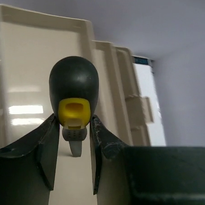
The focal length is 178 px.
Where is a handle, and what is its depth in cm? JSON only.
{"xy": [73, 89], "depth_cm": 11.1}
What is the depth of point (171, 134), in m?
0.791
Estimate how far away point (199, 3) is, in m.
0.454
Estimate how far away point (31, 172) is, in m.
0.064
